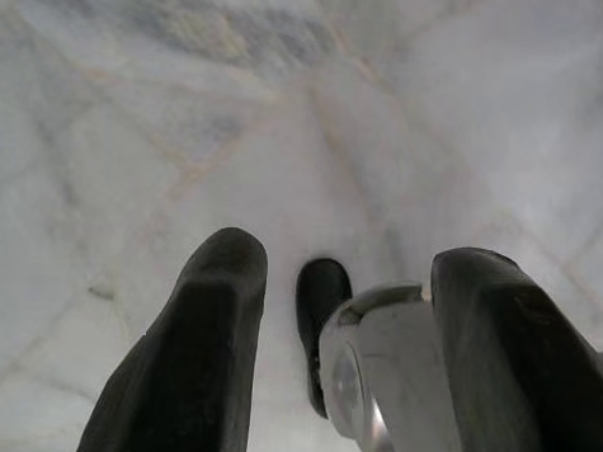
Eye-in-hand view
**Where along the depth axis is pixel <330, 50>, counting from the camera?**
65.7 cm.

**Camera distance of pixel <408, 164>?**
65.6 cm.

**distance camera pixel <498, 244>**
66.1 cm.

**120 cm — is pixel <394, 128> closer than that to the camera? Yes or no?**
Yes.

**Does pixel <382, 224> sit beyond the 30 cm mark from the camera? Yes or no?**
Yes.

